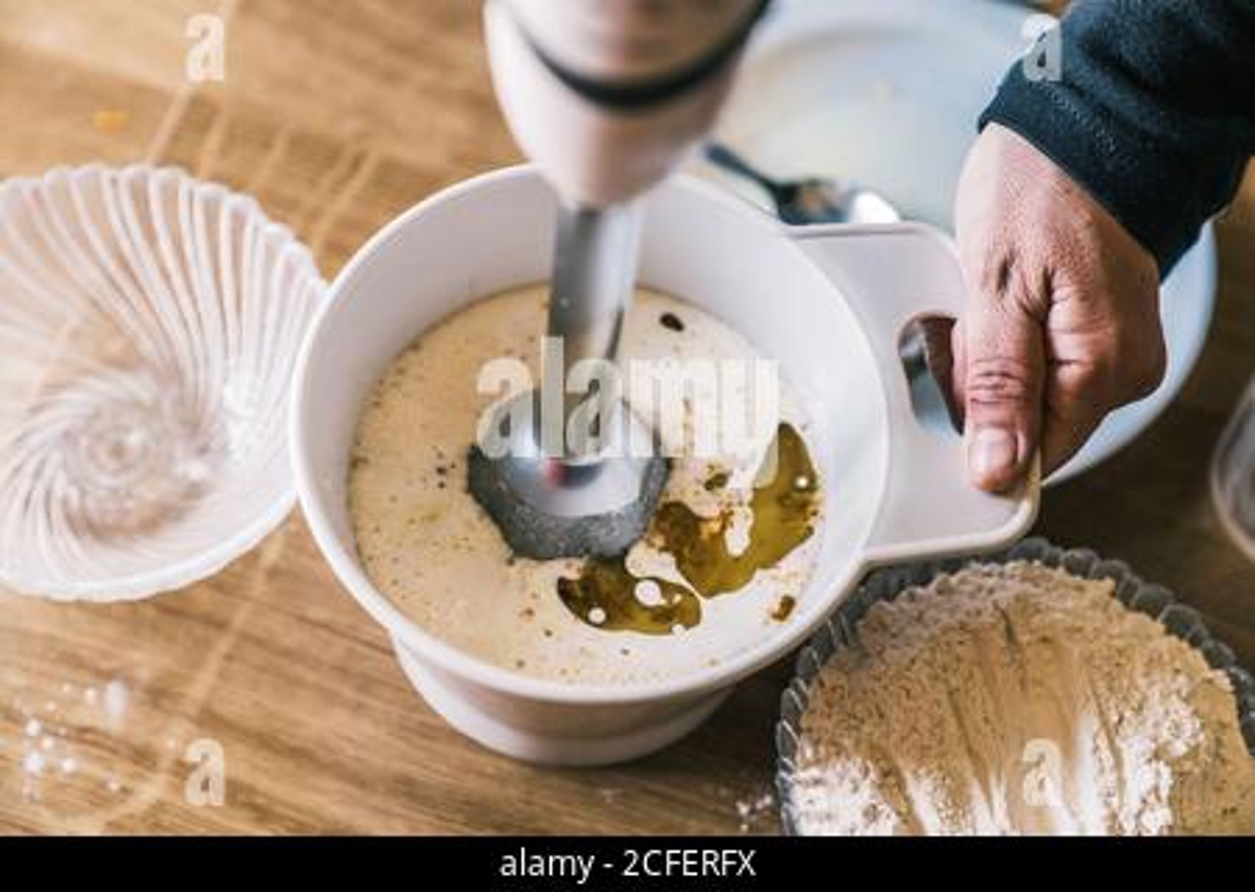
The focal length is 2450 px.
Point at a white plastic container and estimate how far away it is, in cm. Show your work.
Location: (732, 280)
Edges: (297, 447), (1033, 486)
Span in the image = sqrt((1033 - 297)^2 + (486 - 447)^2) = 737 px
Actual span ≈ 22.4 cm
Depth = focal length * actual span / span in the image = 2450 * 22.4 / 737 = 74.5 cm
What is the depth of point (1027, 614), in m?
0.764
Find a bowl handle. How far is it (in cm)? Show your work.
Location: (916, 450)
Edges: (871, 227), (957, 553)
Span in the image = sqrt((957 - 871)^2 + (553 - 227)^2) = 337 px
Actual span ≈ 9.9 cm
Depth = focal length * actual span / span in the image = 2450 * 9.9 / 337 = 72.0 cm
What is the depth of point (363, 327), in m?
0.740
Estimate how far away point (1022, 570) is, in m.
0.775
